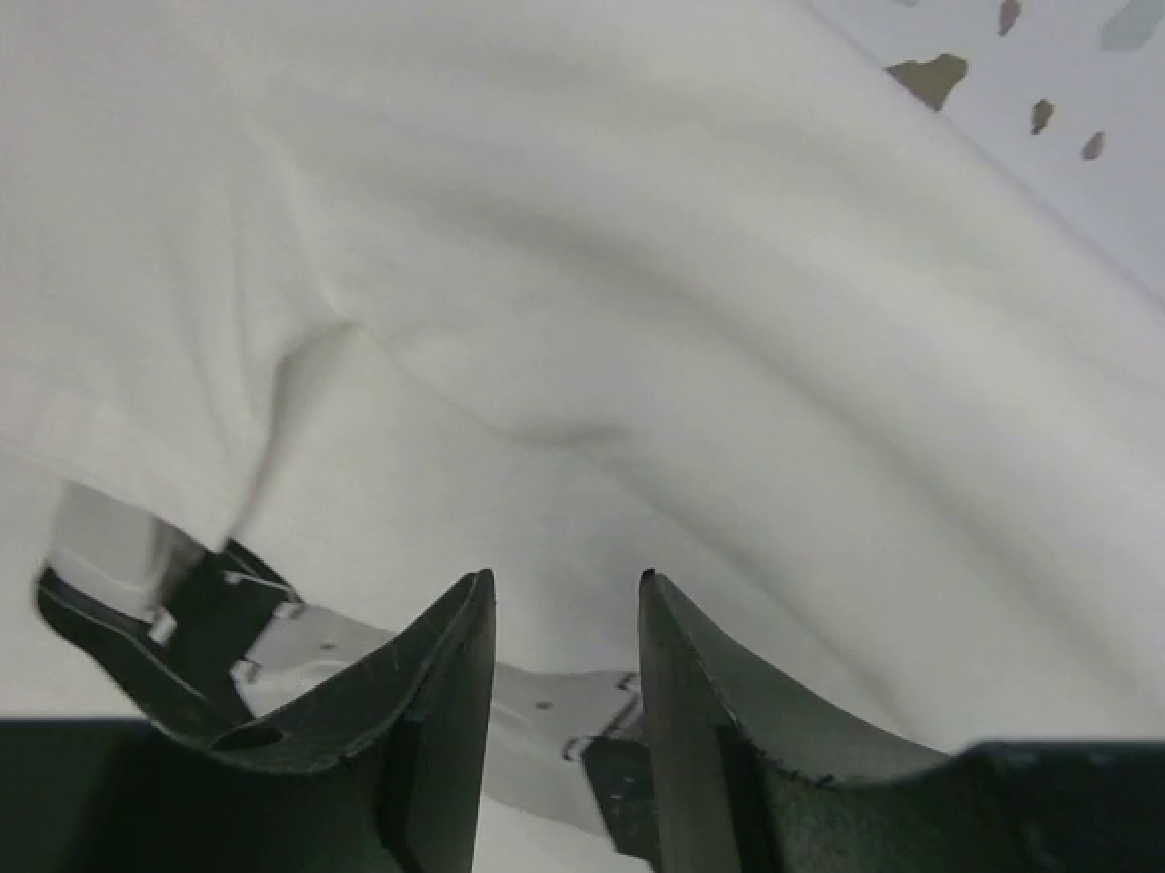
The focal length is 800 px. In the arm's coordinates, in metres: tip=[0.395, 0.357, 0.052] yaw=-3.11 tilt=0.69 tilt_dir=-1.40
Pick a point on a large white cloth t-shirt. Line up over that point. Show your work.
Large white cloth t-shirt: at (627, 287)
Spot straight below the gripper: (584, 541)
Gap right in the image ≈ 0.010 m
Gap up in the image ≈ 0.058 m
Image right, in the arm's axes = (cos(yaw), sin(yaw)) = (cos(-3.11), sin(-3.11)) = (-1.000, -0.032)
Image up, in the arm's axes = (-sin(yaw), cos(yaw)) = (0.032, -1.000)
Move = gap right * image right + gap up * image up = 0.010 * (-1.000, -0.032) + 0.058 * (0.032, -1.000) = (-0.008, -0.058) m
New position = tip + move = (0.395, 0.357) + (-0.008, -0.058) = (0.387, 0.299) m
Distance to move = sqrt((-0.008)^2 + (-0.058)^2) = 0.059 m
Lined up before the move (within 0.02 m)? 0.059 >= 0.02, so no
